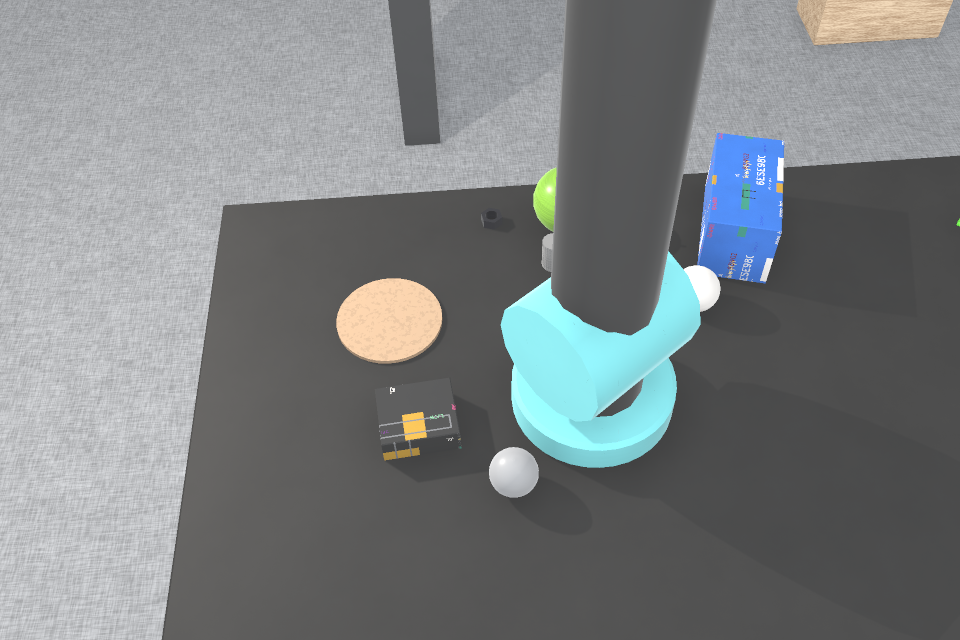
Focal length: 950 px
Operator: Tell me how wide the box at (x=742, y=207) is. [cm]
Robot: 6.8
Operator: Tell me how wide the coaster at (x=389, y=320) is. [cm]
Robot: 9.7
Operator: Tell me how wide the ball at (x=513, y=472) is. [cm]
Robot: 3.8
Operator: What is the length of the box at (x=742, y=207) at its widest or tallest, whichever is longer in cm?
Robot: 14.0
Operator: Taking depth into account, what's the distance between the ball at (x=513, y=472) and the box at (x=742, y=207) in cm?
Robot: 33.1
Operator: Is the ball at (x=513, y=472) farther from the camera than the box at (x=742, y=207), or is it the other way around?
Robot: box
